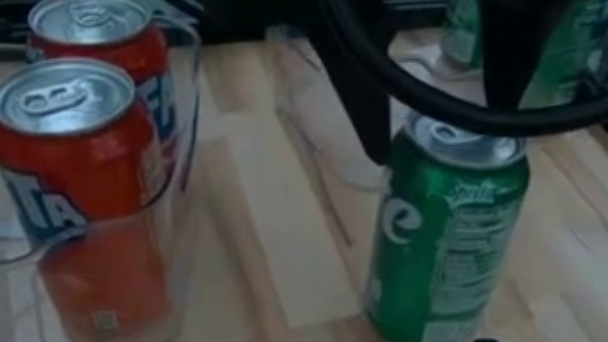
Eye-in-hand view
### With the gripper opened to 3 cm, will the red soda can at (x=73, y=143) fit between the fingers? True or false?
False.

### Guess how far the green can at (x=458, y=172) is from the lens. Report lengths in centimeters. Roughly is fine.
26 cm.

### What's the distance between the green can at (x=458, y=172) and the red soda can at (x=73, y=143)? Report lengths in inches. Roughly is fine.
6 in.

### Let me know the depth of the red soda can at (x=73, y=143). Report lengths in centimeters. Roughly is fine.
25 cm.

